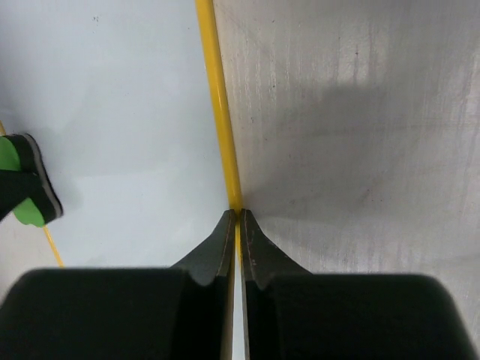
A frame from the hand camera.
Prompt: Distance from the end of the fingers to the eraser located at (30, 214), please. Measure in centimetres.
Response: 18

